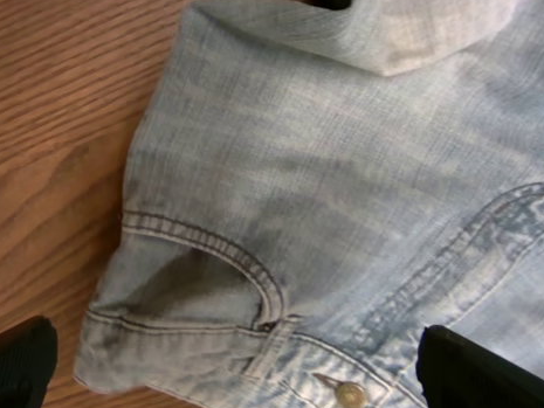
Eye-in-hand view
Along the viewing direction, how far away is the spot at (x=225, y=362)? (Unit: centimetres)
21.3
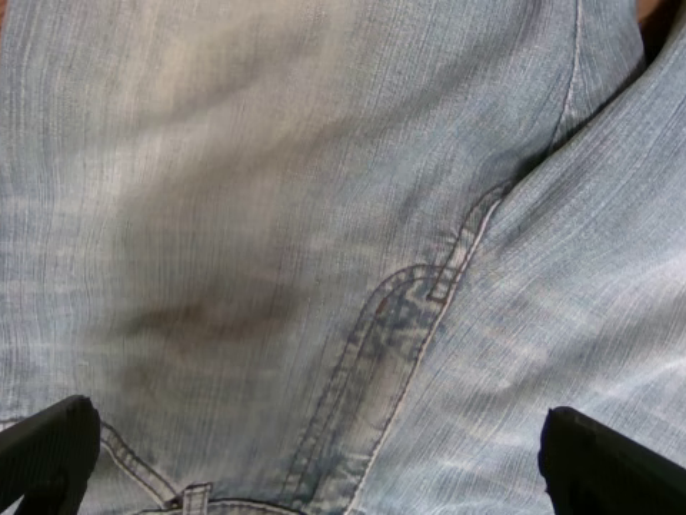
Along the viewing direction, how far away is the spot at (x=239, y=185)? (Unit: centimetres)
20.4
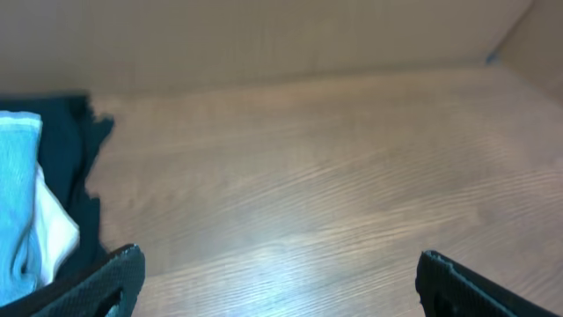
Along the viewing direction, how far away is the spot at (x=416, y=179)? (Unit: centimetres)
53.7
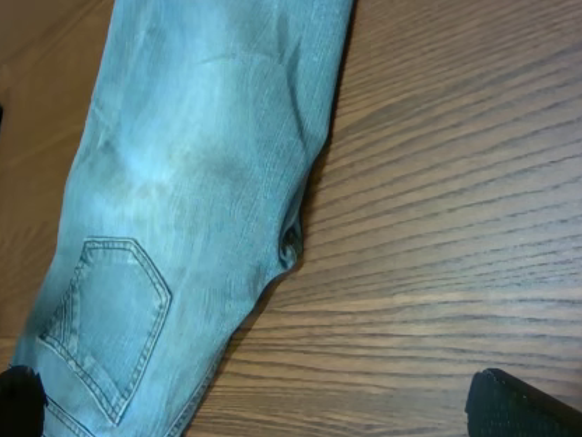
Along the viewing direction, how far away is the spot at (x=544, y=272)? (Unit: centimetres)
23.7
